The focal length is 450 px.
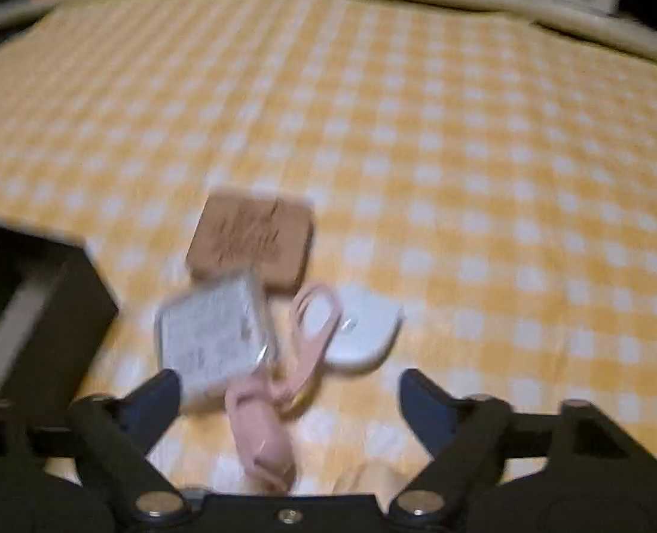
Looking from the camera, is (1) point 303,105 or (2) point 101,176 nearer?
(2) point 101,176

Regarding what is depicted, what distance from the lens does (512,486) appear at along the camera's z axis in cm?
5.8

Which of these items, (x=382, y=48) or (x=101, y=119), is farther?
(x=382, y=48)

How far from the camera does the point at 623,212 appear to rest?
1.007 ft

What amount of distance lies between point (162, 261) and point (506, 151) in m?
0.282

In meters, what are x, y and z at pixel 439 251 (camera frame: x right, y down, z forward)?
(0.075, -0.010, 0.294)

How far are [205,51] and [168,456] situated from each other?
400 millimetres

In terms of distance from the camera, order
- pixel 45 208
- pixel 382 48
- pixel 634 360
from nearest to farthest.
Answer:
pixel 634 360
pixel 45 208
pixel 382 48

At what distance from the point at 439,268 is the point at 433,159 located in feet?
0.332

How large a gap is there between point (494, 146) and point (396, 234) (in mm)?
127

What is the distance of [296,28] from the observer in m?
0.431

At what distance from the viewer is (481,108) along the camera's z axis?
37.1 centimetres

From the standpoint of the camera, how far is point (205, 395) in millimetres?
225

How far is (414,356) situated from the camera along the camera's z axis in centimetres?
25.5

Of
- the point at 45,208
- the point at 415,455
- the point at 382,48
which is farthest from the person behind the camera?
the point at 382,48

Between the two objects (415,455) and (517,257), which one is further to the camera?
(517,257)

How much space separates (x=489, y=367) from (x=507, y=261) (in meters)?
0.078

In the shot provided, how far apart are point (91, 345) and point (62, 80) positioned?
1.156 feet

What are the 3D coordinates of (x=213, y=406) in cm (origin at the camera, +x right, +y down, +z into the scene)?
(-6.3, 7.8, 23.2)

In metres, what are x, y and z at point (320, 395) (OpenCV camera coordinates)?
(-0.004, 0.073, 0.245)

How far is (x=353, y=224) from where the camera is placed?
12.15 inches

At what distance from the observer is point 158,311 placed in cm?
26.8

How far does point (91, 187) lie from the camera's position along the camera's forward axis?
0.329m
